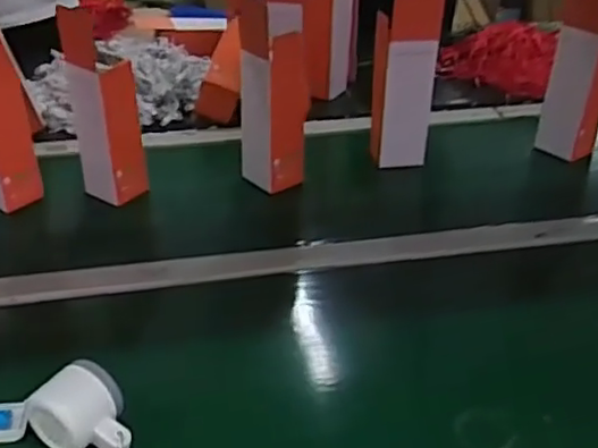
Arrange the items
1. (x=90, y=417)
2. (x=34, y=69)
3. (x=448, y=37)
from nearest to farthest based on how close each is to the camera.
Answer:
1. (x=90, y=417)
2. (x=34, y=69)
3. (x=448, y=37)

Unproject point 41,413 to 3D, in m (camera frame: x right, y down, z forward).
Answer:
(-0.197, 0.145, 0.544)

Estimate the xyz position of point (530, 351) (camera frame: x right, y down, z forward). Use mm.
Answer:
(373, 205, 1188)

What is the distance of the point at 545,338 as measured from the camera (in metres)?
1.15

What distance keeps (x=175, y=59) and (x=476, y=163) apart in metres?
0.51

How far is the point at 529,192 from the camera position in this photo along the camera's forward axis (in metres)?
1.06

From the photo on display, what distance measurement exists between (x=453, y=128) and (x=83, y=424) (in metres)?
0.81

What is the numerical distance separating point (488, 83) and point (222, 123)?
46.4cm

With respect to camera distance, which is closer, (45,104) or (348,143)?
(45,104)

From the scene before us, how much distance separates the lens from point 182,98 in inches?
44.39

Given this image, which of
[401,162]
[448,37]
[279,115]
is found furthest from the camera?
[448,37]

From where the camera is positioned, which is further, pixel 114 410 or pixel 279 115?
pixel 279 115

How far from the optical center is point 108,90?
0.83 metres

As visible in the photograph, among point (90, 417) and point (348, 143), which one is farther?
point (348, 143)

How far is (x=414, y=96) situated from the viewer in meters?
0.93

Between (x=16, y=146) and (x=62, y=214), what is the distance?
0.655ft

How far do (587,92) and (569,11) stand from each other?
12.0 centimetres

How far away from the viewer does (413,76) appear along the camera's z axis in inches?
35.99

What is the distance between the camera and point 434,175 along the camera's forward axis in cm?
121.3

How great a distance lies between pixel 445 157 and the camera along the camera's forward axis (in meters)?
1.19

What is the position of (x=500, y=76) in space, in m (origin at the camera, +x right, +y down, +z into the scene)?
(0.341, -0.250, 1.248)

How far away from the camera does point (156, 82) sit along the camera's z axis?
1.13 metres

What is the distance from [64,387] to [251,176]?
1.441 ft
